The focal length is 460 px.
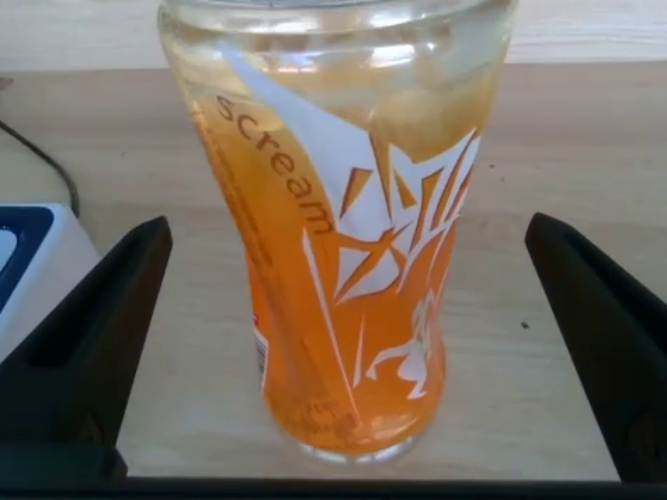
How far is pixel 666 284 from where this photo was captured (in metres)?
0.220

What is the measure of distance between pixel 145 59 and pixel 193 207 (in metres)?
0.258

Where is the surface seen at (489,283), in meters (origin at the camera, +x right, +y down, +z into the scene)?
(0.076, 0.016, 0.226)

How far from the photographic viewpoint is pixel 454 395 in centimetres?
18.5

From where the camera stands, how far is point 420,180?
0.084 meters

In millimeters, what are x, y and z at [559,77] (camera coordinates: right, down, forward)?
(187, -143, 383)

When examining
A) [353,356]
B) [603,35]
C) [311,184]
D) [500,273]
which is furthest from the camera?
[603,35]

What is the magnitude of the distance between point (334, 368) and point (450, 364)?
90 mm

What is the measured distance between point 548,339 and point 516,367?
0.022 m

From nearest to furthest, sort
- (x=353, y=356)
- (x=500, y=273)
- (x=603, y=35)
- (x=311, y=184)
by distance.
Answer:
(x=311, y=184) → (x=353, y=356) → (x=500, y=273) → (x=603, y=35)

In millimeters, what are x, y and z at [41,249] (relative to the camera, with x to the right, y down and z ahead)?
(-111, 0, 170)

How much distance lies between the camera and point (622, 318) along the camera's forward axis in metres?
0.087

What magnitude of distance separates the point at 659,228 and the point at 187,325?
25.2 centimetres

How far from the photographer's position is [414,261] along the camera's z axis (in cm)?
10.1

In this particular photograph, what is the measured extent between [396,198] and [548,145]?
0.268 meters

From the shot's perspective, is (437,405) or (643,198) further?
(643,198)

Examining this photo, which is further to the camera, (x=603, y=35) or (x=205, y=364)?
(x=603, y=35)

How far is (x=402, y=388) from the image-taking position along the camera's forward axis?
134 mm

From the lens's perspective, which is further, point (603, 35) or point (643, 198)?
point (603, 35)

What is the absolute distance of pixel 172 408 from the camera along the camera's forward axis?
18.9cm

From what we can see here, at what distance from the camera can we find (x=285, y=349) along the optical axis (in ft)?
0.418

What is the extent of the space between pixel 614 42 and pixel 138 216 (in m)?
0.408

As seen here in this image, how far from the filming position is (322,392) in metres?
0.132
